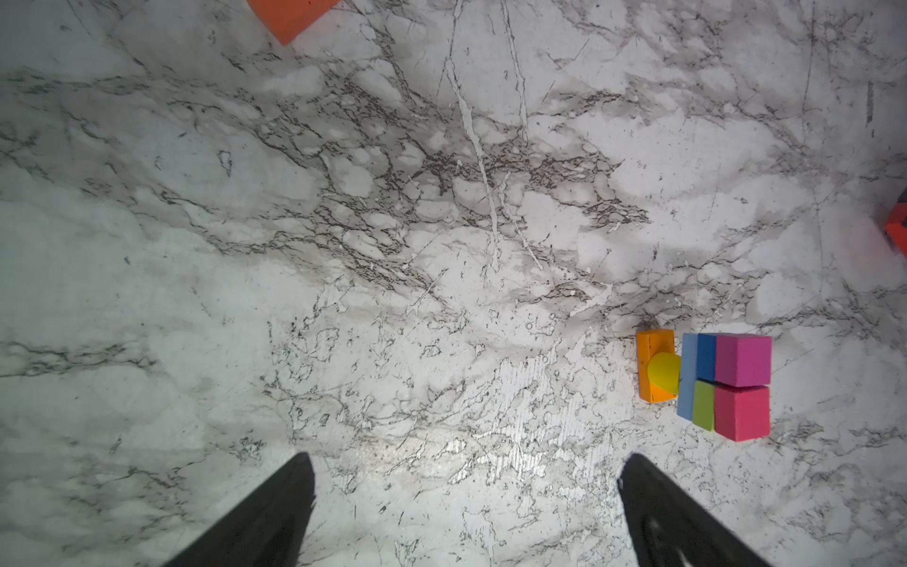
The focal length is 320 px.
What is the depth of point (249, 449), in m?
0.22
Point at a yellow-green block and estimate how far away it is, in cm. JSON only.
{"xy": [704, 392], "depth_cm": 22.6}
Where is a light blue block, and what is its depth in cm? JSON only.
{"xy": [691, 339], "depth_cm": 23.9}
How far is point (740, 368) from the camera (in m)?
0.20
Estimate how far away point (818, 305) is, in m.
0.34
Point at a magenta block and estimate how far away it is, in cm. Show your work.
Location: (741, 351)
Edge pixels: (743, 334), (743, 386)
Apparent size = 386 − 334 = 52 px
Physical size ≈ 3.2 cm
Distance = focal length × physical size ÷ apparent size = 320 × 3.2 ÷ 52 = 19.7 cm
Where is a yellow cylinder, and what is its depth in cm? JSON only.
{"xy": [666, 363], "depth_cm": 26.8}
